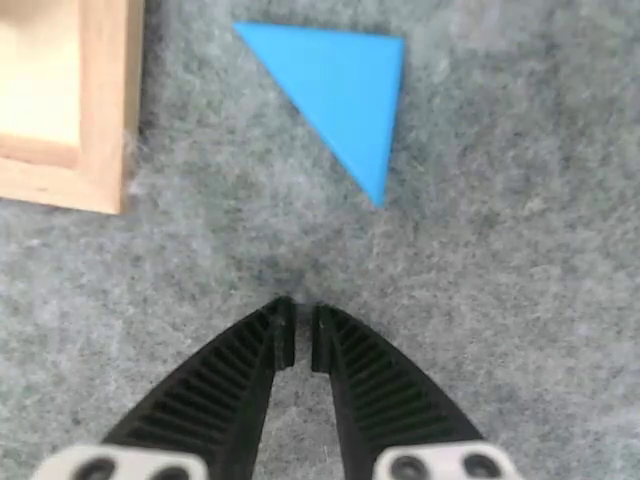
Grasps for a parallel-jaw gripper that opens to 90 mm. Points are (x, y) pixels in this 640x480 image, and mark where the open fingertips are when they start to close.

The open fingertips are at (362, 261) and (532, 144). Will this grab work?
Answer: No

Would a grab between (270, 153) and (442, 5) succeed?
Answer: Yes

